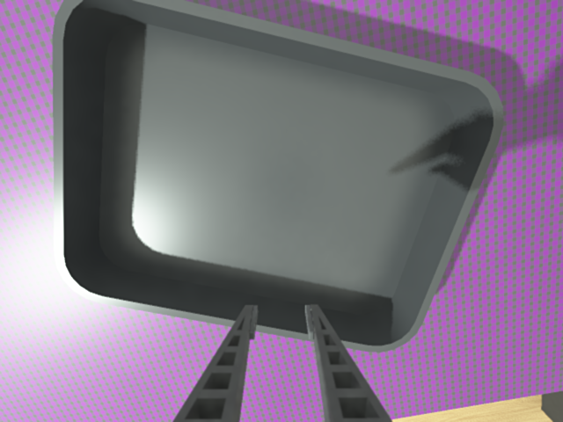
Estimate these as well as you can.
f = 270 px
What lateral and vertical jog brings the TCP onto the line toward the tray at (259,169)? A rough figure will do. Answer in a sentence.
Go 1 in left and 2 in up.
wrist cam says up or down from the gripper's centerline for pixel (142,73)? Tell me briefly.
Should be up.
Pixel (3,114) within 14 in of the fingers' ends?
Yes.
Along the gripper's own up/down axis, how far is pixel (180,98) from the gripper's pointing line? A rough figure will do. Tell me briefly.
Roughly 5 in up.
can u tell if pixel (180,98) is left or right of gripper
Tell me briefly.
Left, that's it.
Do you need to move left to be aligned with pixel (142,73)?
Yes.
